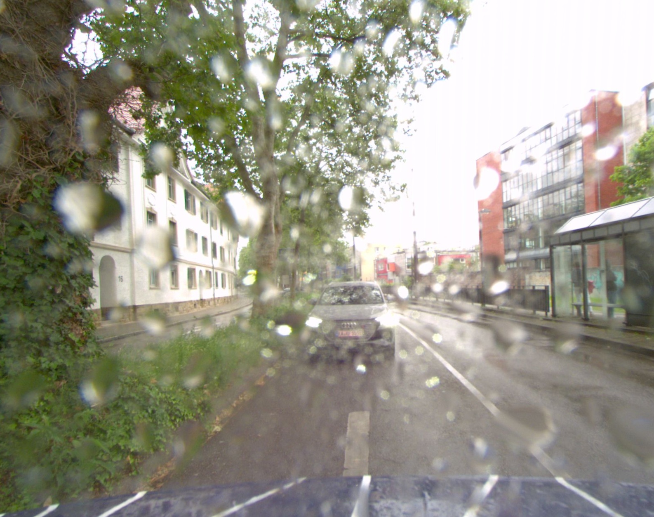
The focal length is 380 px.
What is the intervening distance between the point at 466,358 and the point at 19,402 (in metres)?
7.08

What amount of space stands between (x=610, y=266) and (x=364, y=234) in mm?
13032

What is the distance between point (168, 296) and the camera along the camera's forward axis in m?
25.3

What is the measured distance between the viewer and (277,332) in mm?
9183

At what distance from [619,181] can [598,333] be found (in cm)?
2363

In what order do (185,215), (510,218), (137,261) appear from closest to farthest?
1. (137,261)
2. (185,215)
3. (510,218)

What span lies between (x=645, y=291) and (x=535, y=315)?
4374 millimetres

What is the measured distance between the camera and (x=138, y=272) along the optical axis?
854 inches

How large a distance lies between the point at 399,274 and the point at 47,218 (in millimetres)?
73430

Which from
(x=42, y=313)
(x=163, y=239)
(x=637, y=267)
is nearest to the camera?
(x=42, y=313)

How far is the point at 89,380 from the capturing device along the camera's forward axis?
11.8ft

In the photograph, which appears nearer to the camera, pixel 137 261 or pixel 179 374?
pixel 179 374

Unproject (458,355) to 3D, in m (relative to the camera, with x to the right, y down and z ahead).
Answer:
(2.96, 2.16, 7.95)

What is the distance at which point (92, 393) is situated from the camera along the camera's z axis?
3529 millimetres

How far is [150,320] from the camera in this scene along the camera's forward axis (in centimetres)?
2251

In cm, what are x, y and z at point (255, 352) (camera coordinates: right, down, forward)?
(-134, 184, 735)

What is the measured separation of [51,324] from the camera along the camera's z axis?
3.44 metres

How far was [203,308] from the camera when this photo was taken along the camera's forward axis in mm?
32527

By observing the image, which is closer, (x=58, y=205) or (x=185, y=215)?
(x=58, y=205)

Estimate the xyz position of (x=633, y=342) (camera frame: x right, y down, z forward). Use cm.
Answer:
(682, 183, 749)

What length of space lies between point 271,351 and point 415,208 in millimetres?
22887

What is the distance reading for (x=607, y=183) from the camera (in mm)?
31179

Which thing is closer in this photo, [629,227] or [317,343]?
[317,343]
